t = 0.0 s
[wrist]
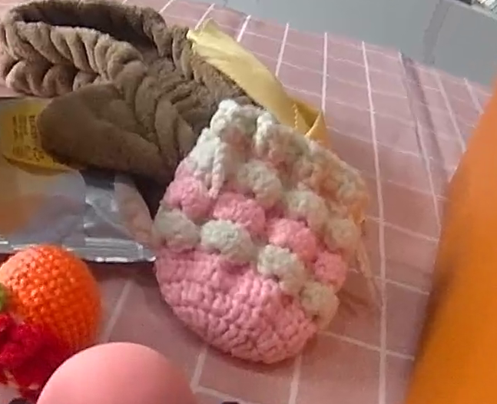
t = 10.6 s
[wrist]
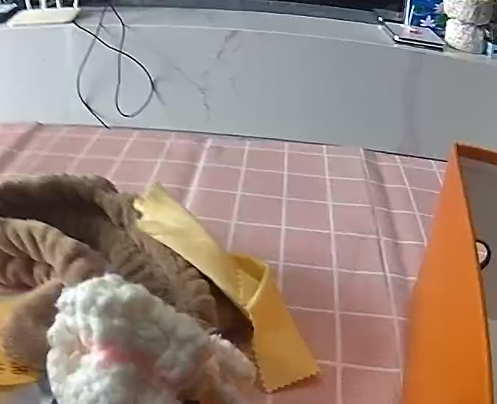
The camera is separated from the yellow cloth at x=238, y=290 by thirty-two centimetres.
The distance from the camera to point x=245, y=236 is forty-three centimetres.
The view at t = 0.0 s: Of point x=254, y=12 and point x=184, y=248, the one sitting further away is point x=254, y=12.
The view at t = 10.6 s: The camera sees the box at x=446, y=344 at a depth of twenty-two centimetres.
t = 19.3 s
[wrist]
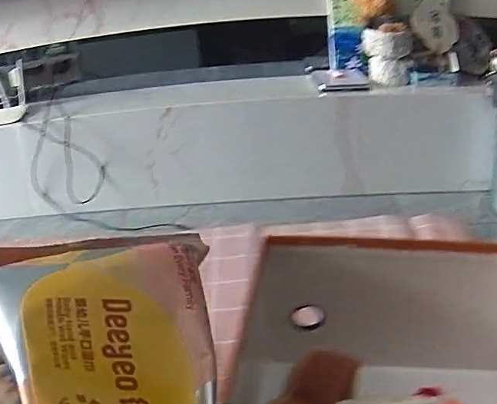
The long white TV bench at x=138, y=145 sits one hundred sixty-two centimetres from the camera.
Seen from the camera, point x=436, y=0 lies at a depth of one hundred sixty-six centimetres.
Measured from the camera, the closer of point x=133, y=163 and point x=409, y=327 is point x=409, y=327.
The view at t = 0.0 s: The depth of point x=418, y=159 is thirty-nine centimetres.
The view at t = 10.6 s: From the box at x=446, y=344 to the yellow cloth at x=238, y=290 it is thirteen centimetres.
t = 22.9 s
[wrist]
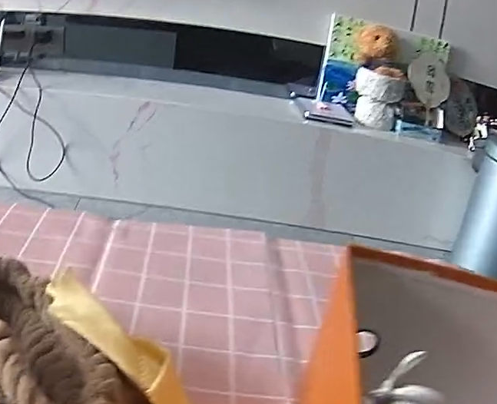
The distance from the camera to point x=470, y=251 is one hundred fifty-five centimetres.
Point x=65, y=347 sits thirty-four centimetres from the camera.
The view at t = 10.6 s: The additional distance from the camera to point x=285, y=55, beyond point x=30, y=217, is one hundred eleven centimetres.
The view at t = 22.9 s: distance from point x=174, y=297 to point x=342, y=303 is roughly twenty-one centimetres
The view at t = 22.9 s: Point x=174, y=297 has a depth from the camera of forty-eight centimetres.
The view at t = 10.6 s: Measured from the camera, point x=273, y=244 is forty-two centimetres away.
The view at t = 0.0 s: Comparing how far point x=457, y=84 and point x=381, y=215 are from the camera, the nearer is point x=381, y=215.
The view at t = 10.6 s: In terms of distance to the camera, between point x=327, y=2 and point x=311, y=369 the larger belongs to point x=327, y=2.
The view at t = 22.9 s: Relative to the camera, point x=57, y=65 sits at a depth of one hundred sixty-eight centimetres.
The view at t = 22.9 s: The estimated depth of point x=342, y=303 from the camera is thirty-one centimetres.
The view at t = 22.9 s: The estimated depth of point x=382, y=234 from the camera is one hundred sixty-nine centimetres.
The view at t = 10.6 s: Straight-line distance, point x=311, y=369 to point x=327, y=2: one hundred fifty-three centimetres.
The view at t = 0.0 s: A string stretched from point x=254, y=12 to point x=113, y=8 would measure one hundred twenty centimetres.
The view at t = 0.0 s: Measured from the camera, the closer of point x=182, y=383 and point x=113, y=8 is point x=182, y=383.
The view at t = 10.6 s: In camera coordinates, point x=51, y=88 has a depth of one hundred fifty-six centimetres.
